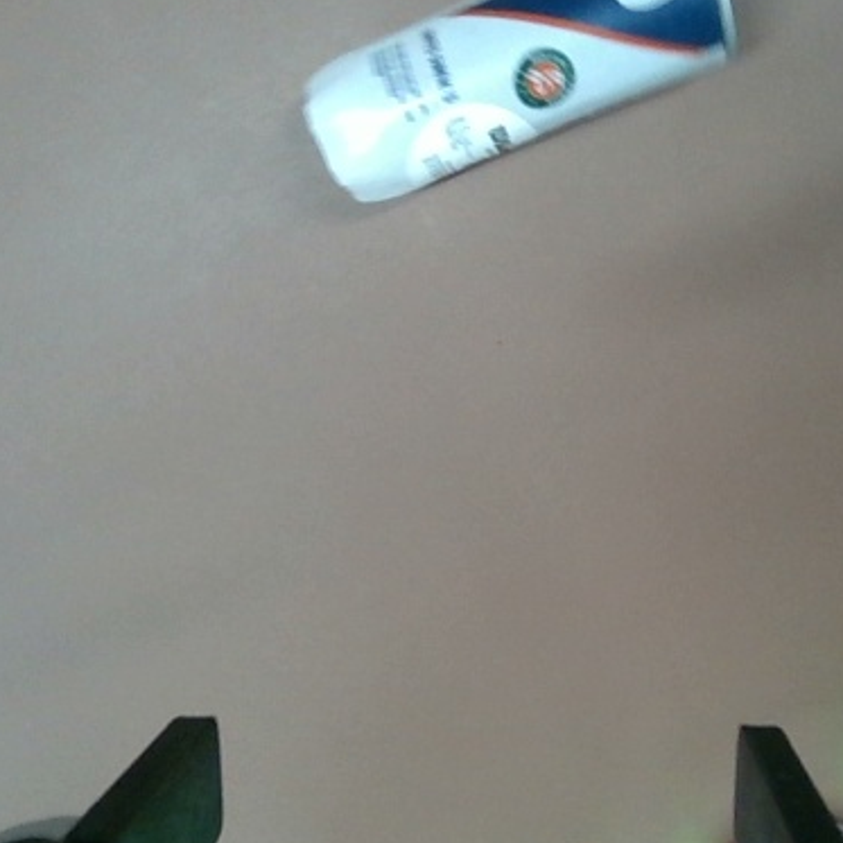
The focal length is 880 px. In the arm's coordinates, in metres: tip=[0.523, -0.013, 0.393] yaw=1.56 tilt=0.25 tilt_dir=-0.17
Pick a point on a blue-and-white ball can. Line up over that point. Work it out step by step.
Blue-and-white ball can: pixel (518, 84)
Where the gripper would land: (543, 330)
Error right in the picture ≈ -0.007 m
Error up in the picture ≈ 0.137 m
Picture right, in the arm's axes = (cos(yaw), sin(yaw)) = (cos(1.56), sin(1.56)) = (0.011, 1.000)
Picture up, in the arm's axes = (-sin(yaw), cos(yaw)) = (-1.000, 0.011)
Move = error right · picture right + error up · picture up = -0.007 · (0.011, 1.000) + 0.137 · (-1.000, 0.011) = (-0.137, -0.005) m
Goal = tip + move = (0.523, -0.013) + (-0.137, -0.005) = (0.386, -0.018) m
Length of the move = √((-0.137)² + (-0.005)²) = 0.137 m
Lined up to begin with (within 0.02 m)? 0.137 ≥ 0.02, so no
